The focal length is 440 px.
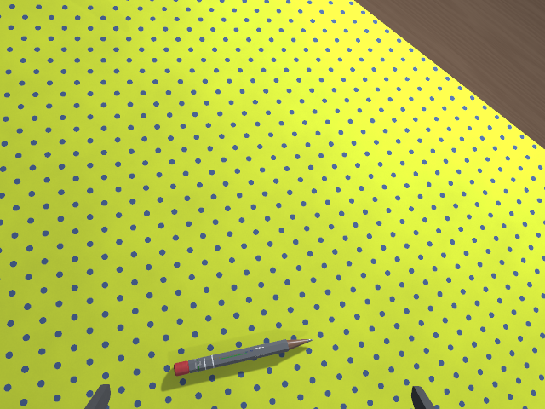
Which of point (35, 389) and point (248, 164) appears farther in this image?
point (248, 164)

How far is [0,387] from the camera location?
0.981 feet

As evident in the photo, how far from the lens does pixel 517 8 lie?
1.462m

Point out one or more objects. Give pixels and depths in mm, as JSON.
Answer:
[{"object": "pencil", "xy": [237, 356], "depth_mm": 320}]

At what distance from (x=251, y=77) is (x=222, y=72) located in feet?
0.085

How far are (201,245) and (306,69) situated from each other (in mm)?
189

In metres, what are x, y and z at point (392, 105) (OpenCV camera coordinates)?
(0.112, -0.092, 0.409)

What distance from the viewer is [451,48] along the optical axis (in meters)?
1.374

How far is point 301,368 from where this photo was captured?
332mm

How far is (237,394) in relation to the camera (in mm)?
321

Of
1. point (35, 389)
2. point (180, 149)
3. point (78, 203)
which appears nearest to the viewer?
point (35, 389)

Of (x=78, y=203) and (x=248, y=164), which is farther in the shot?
(x=248, y=164)

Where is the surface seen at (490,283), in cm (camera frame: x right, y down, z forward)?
(18.6, 6.7, 37.5)

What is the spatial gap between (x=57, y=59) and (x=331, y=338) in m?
0.321

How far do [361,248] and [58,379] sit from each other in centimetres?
24.6

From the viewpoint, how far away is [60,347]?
12.25 inches

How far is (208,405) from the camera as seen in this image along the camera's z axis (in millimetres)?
316

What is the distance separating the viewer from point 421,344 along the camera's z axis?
352 millimetres
